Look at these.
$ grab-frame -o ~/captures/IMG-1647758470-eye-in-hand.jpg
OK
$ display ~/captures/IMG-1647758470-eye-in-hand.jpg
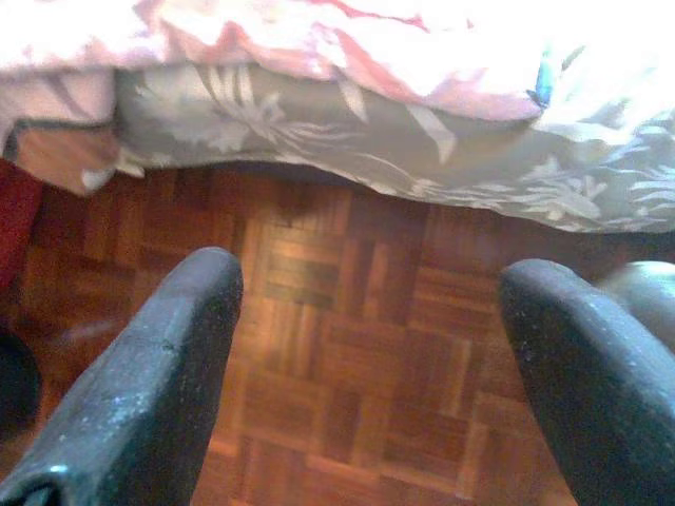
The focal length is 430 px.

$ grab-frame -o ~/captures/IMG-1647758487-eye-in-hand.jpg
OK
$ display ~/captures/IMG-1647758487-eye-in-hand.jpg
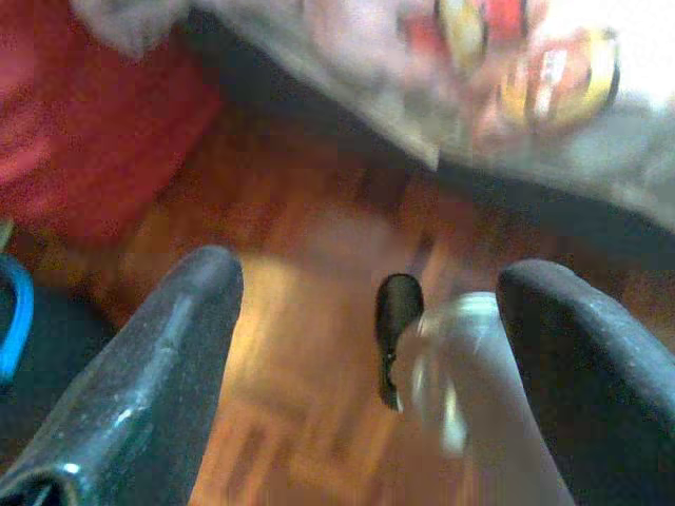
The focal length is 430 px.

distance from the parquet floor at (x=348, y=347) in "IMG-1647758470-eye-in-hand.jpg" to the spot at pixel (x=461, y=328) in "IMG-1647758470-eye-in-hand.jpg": 201 millimeters
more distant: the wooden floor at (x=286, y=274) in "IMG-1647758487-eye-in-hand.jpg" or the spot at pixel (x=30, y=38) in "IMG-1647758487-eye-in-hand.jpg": The wooden floor at (x=286, y=274) in "IMG-1647758487-eye-in-hand.jpg"
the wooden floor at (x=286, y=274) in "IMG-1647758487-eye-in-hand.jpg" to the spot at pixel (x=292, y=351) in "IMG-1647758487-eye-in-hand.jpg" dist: 119 millimeters
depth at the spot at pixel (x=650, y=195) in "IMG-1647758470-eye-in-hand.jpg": 363 millimeters
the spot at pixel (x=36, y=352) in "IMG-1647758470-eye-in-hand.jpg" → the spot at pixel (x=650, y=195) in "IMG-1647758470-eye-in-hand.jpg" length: 1141 millimeters
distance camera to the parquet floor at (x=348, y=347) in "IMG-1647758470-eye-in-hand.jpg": 770 millimeters
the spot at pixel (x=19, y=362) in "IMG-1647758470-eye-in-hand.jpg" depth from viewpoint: 846 millimeters
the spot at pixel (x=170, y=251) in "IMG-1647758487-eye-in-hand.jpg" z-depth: 677 millimeters
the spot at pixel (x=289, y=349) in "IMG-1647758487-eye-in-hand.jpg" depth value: 655 millimeters
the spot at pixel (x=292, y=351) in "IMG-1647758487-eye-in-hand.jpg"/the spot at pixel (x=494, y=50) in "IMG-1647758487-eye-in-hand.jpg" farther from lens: The spot at pixel (x=292, y=351) in "IMG-1647758487-eye-in-hand.jpg"
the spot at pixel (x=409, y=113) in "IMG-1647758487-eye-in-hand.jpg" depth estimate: 381 millimeters
